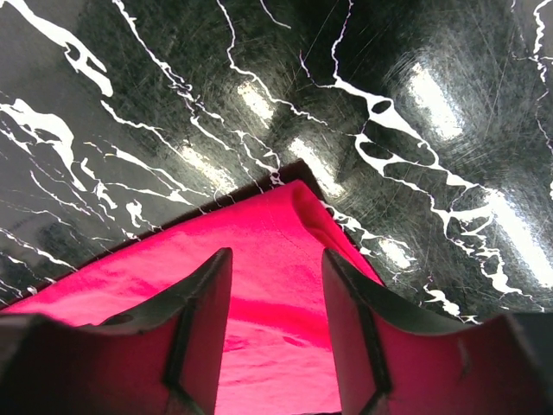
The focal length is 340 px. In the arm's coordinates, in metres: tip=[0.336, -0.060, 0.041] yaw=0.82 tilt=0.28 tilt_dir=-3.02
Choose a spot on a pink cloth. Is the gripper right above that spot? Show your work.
Pink cloth: at (277, 367)
Spot straight below the gripper: (285, 225)
Error right in the image ~ -0.010 m
Error up in the image ~ -0.193 m
Image right, in the arm's axes = (cos(yaw), sin(yaw)) = (cos(0.82), sin(0.82)) = (0.682, 0.731)
Image up, in the arm's axes = (-sin(yaw), cos(yaw)) = (-0.731, 0.682)
Move = error right * image right + error up * image up = -0.010 * (0.682, 0.731) + (-0.193) * (-0.731, 0.682) = (0.134, -0.139) m
New position = tip + move = (0.336, -0.060) + (0.134, -0.139) = (0.470, -0.199) m
Distance to move = sqrt(0.134**2 + (-0.139)**2) = 0.193 m
Lined up (within 0.02 m)? 0.193 >= 0.02, so no
